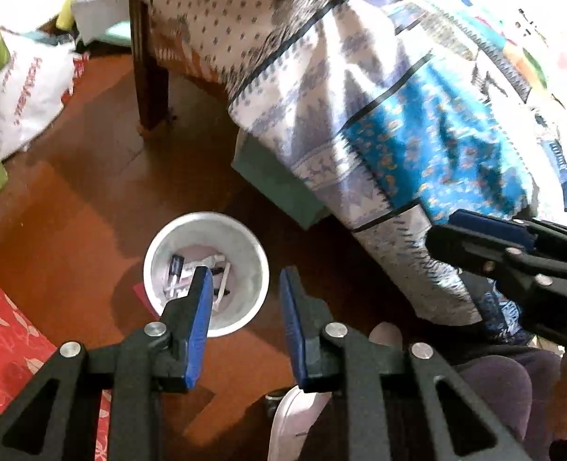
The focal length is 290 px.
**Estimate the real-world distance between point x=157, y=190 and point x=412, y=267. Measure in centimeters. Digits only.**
52.3

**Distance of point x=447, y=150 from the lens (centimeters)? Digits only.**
28.6

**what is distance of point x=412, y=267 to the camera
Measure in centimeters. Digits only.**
35.3

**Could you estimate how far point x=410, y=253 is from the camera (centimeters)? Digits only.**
34.1

